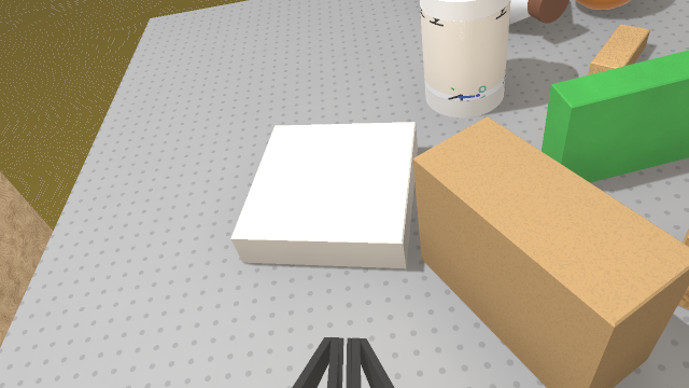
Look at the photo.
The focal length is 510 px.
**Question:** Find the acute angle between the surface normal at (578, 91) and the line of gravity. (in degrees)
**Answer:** 0°

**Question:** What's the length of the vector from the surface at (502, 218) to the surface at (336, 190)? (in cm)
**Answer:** 12.4 centimeters

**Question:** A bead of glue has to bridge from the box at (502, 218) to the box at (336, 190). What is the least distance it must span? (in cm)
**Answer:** 0.8 centimeters

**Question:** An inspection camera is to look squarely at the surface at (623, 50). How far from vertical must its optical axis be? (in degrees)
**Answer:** 0°

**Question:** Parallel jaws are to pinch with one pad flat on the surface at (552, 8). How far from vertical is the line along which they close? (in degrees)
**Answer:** 90°

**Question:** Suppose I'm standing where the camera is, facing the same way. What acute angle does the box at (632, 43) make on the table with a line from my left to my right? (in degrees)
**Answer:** 51°

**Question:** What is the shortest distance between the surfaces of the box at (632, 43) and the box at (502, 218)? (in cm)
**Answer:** 15.6 centimeters

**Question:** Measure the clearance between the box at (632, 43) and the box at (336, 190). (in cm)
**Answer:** 13.8 centimeters

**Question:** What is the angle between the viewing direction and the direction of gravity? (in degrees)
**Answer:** 45°

